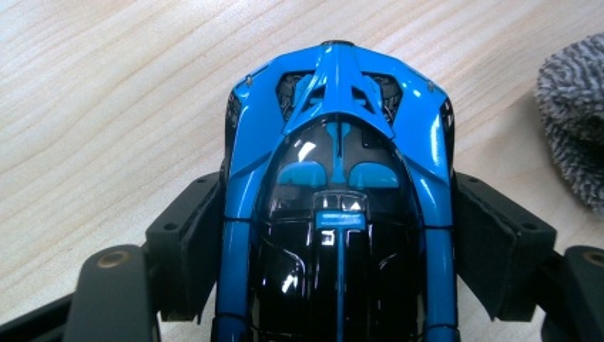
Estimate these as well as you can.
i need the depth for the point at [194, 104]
11.9 centimeters
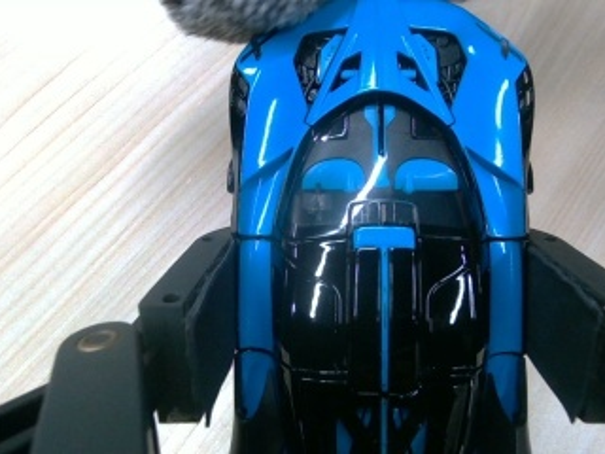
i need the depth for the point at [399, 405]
6.9 centimeters
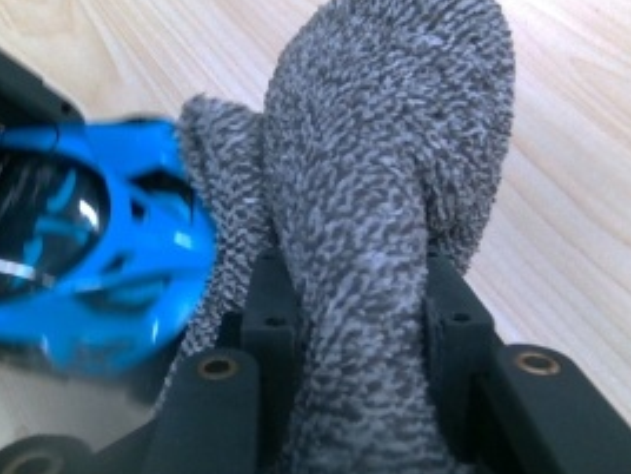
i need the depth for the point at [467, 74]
9.3 centimeters
